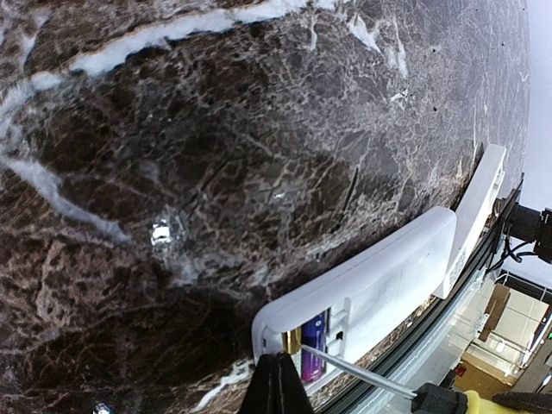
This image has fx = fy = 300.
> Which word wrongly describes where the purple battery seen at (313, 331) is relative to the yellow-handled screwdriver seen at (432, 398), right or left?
right
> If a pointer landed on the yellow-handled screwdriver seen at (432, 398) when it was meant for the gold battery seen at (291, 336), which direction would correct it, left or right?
left
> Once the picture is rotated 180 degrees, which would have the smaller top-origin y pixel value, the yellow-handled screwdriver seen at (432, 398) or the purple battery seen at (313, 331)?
the yellow-handled screwdriver
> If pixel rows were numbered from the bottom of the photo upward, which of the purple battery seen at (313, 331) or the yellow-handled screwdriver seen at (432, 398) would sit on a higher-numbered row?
the purple battery
